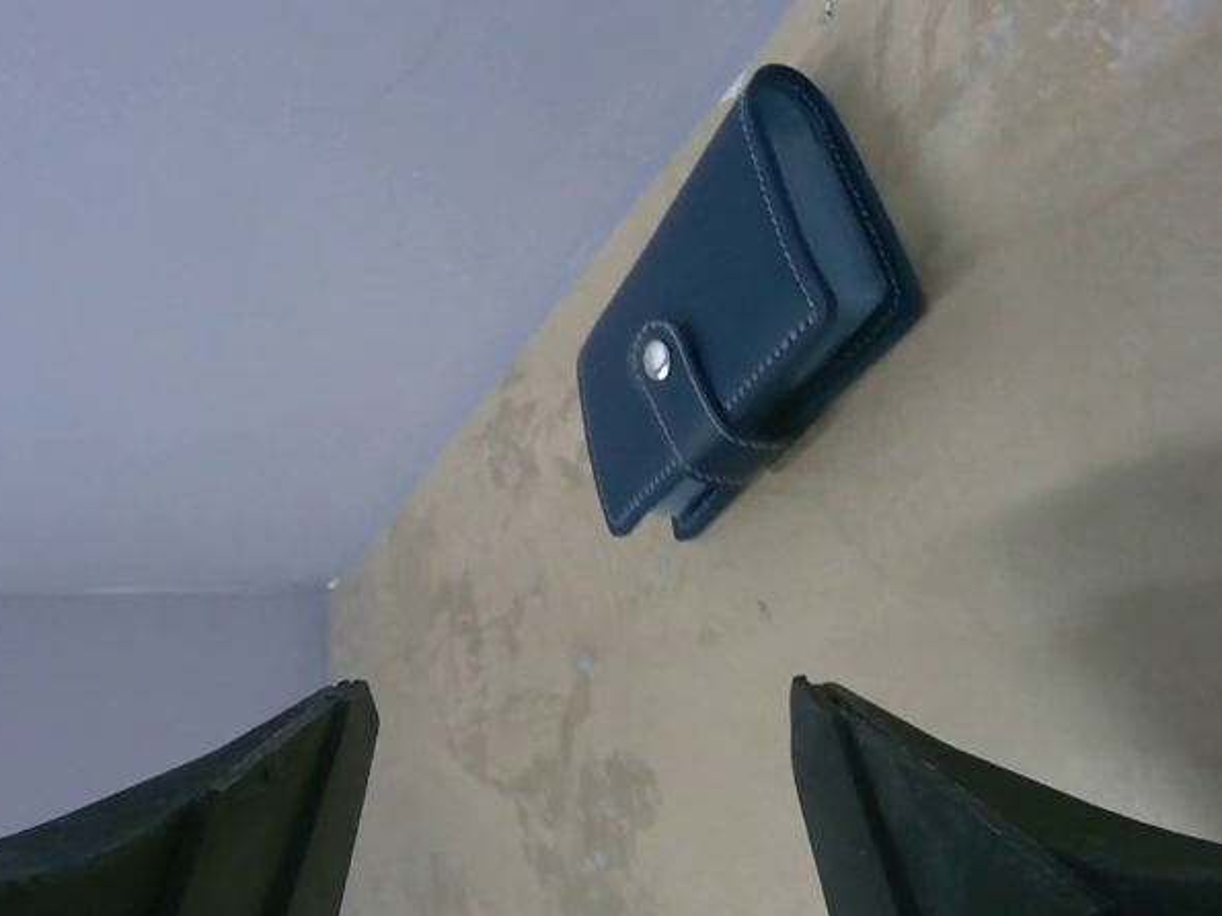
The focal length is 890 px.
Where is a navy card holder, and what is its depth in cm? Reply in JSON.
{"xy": [767, 298], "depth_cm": 18.9}
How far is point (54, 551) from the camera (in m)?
0.645
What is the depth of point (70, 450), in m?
0.465
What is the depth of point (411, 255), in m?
0.320
